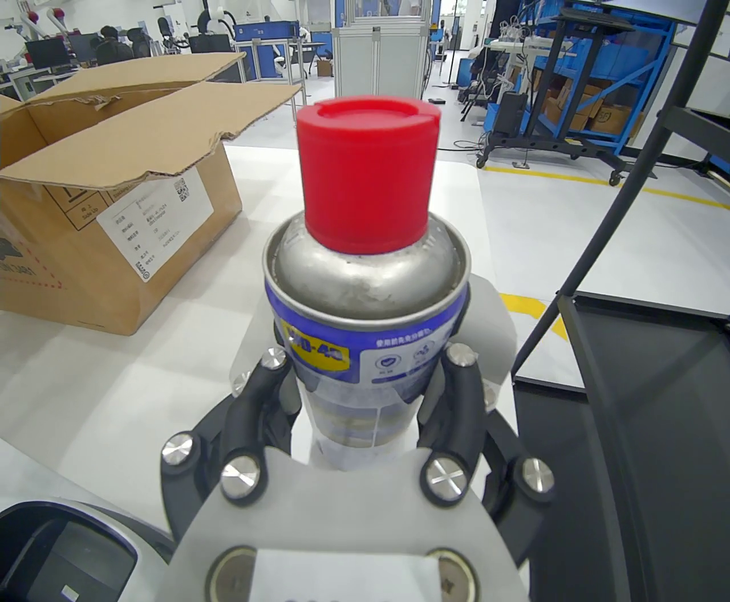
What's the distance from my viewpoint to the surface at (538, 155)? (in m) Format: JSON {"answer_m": 2.31}
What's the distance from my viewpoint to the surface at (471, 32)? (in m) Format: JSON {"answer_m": 4.48}
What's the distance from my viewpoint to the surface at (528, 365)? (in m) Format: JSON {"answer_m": 0.92}
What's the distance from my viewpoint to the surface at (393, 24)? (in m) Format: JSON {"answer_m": 2.52}
